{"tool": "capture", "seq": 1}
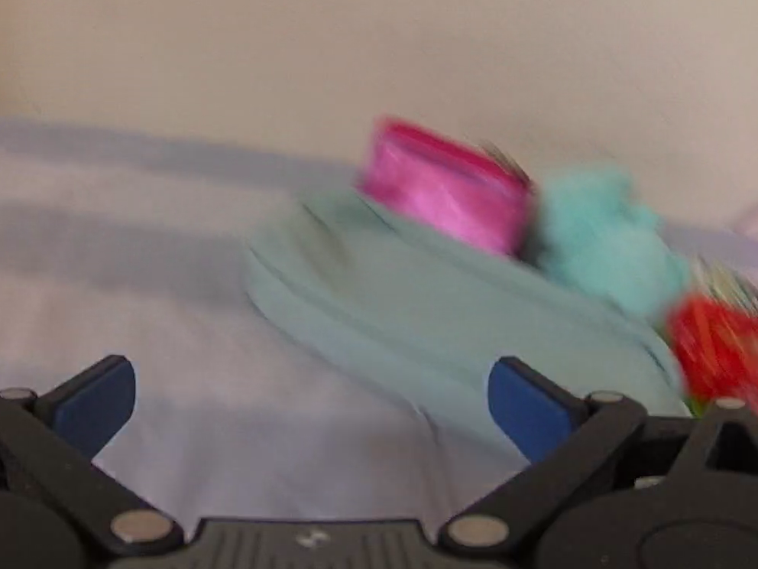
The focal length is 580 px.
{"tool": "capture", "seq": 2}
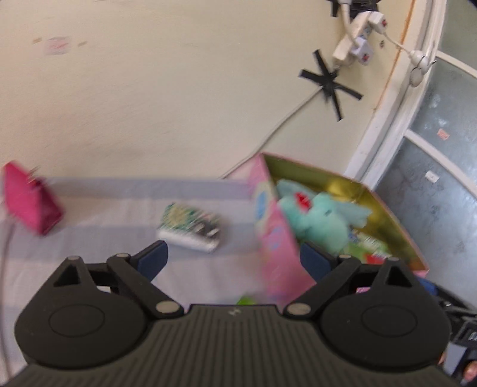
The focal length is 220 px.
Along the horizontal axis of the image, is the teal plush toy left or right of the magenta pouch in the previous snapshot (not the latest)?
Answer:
right
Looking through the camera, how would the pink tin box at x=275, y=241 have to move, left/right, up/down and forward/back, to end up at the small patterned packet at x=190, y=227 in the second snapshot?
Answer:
left: 10.8 centimeters, up: 2.0 centimeters and back: 0.9 centimeters
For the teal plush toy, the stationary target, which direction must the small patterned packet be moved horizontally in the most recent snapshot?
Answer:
right
